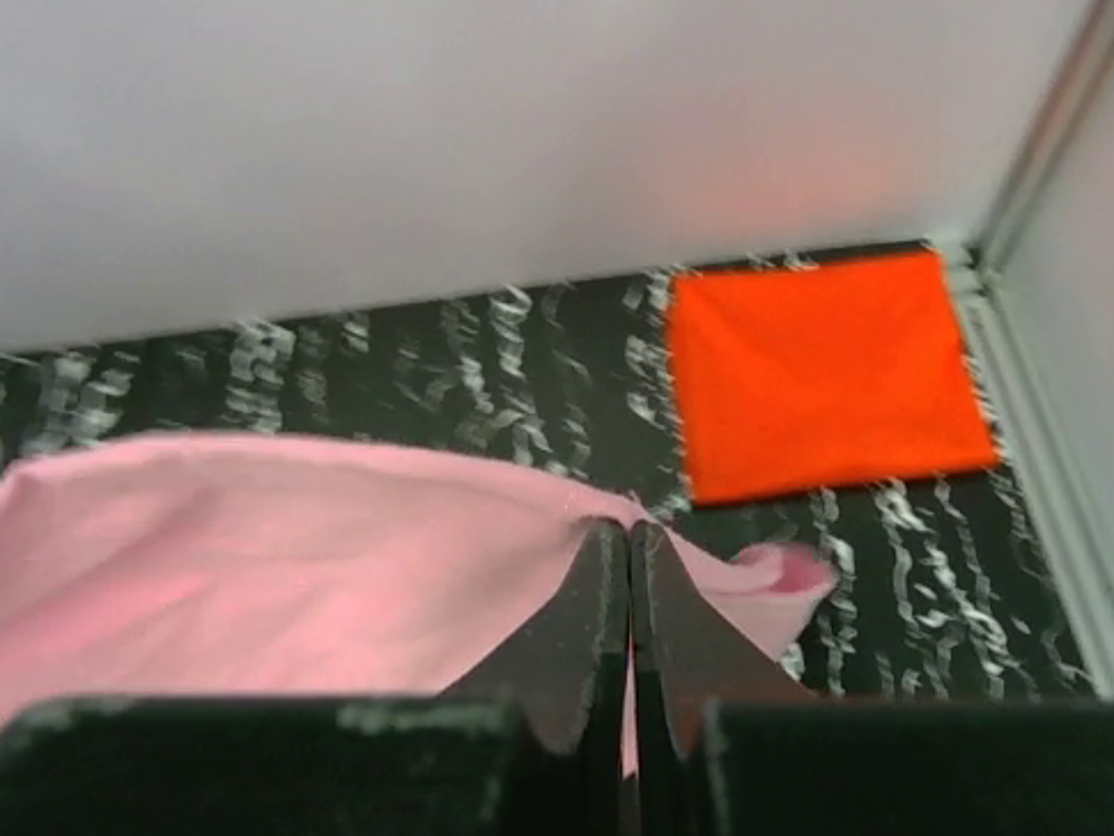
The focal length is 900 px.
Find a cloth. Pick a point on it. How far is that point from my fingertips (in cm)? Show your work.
Where the fingertips would meet: at (627, 540), depth ~ 14.9 cm
Cloth: at (821, 377), depth ~ 71.3 cm
Ahead = object depth - fingertip depth = 71.3 - 14.9 = 56.4 cm
Right of the fingertips ~ 14.6 cm
Down from the fingertips ~ -5.5 cm
Distance = sqrt(ahead**2 + right**2 + down**2) = sqrt(56.4**2 + 14.6**2 + (-5.5)**2) = 58.5 cm
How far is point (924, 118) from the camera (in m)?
0.677
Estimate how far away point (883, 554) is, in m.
0.669
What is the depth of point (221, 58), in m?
0.544
